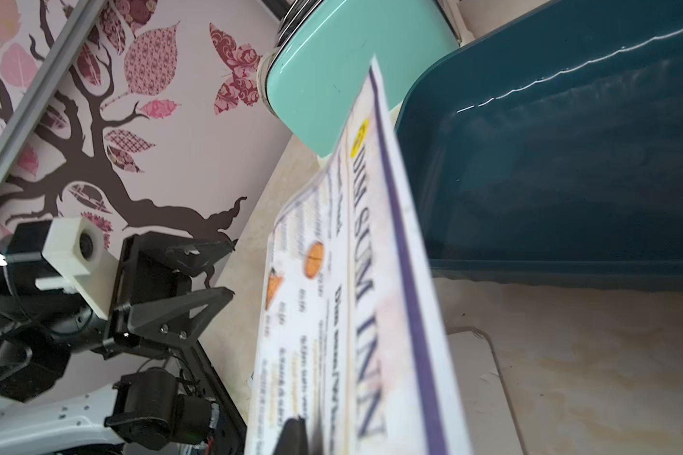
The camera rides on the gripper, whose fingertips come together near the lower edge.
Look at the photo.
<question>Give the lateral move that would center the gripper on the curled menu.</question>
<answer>right by 0.3 in</answer>
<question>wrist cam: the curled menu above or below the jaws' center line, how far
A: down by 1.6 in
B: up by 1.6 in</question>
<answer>B: up by 1.6 in</answer>
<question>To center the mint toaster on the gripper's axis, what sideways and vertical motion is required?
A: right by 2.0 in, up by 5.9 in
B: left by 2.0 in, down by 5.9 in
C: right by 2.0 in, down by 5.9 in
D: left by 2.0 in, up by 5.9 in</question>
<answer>A: right by 2.0 in, up by 5.9 in</answer>
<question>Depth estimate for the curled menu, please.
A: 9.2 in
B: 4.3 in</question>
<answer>B: 4.3 in</answer>
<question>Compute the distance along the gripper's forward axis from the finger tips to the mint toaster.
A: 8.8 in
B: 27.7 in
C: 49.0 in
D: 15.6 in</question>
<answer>D: 15.6 in</answer>
